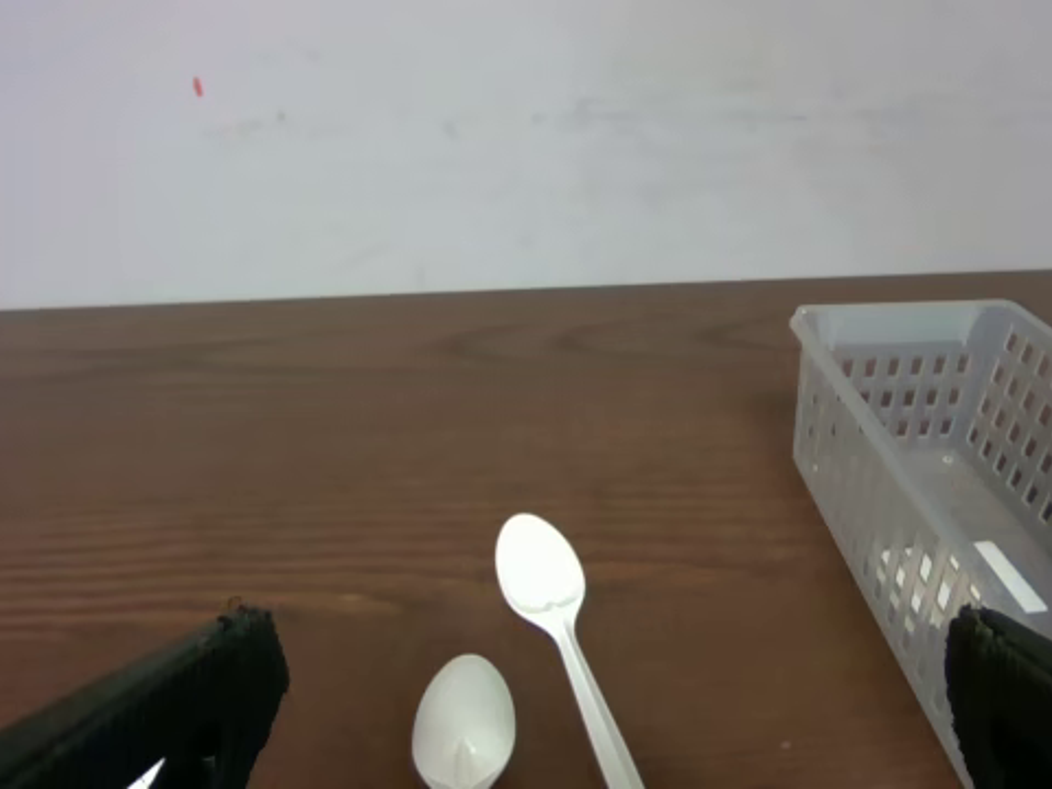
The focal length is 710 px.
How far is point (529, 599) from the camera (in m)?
0.309
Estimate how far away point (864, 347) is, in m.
0.375
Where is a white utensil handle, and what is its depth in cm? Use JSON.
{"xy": [608, 744], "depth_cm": 26.0}
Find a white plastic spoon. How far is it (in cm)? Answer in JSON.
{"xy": [465, 724], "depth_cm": 26.1}
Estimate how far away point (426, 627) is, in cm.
30.5
